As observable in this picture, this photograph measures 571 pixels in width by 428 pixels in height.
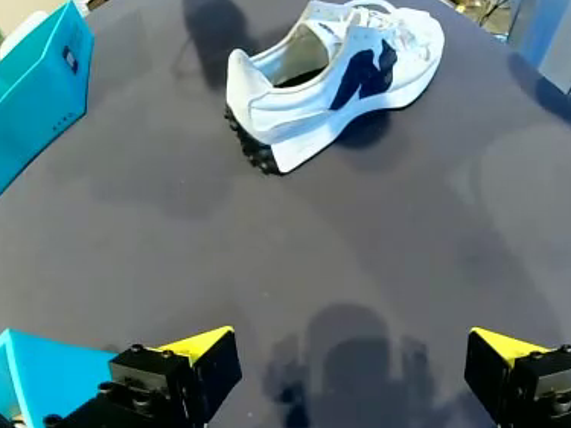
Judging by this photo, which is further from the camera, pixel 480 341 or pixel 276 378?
pixel 276 378

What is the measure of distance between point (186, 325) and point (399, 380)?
0.19 meters

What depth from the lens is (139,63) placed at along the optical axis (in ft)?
1.64

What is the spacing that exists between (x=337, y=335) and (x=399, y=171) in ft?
0.55

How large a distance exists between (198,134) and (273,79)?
4.74 inches

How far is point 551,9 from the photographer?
1.339ft

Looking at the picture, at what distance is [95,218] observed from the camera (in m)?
0.36

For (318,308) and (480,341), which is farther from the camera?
(318,308)

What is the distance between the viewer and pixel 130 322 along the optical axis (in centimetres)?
29.1

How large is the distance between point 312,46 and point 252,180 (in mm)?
151

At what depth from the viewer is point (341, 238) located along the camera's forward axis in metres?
0.28

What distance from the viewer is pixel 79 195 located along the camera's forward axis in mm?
384

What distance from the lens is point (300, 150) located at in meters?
0.31

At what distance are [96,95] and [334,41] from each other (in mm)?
460

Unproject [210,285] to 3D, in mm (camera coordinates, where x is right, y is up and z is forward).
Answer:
(-71, -66, 291)

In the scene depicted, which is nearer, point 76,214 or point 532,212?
point 532,212

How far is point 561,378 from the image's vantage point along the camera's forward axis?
0.05 meters

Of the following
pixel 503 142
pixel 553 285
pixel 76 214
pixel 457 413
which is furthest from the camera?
pixel 76 214

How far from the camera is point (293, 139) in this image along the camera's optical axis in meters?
0.30

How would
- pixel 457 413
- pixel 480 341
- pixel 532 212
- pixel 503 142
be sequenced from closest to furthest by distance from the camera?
pixel 480 341 < pixel 457 413 < pixel 532 212 < pixel 503 142

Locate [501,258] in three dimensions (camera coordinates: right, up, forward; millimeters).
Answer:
(194, -42, 242)

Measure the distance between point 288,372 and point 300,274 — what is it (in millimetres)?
85

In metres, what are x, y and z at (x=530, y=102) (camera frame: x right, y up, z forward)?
(0.307, 0.148, 0.307)
